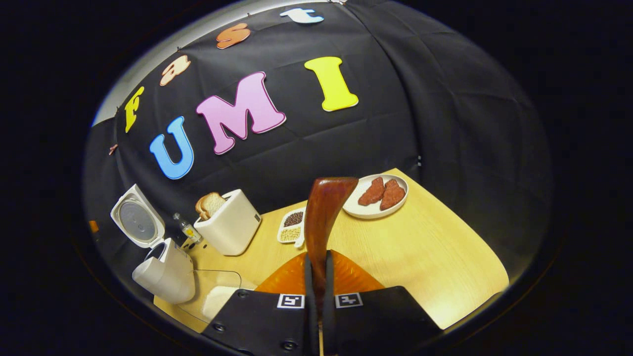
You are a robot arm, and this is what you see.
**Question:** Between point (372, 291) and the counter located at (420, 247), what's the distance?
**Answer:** ~251 mm

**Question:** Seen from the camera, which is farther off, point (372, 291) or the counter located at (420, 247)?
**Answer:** The counter located at (420, 247)

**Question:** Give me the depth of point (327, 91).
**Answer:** ~557 mm

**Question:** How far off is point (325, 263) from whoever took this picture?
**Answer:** ~109 mm

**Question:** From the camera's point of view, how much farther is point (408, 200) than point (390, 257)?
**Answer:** ~125 mm

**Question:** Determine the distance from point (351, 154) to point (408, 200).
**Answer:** ~373 mm

